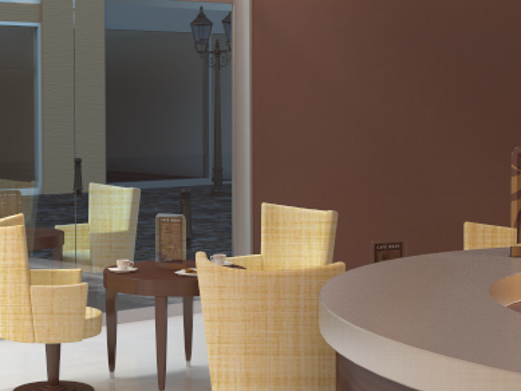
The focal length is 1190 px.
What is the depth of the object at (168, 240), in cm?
722.3
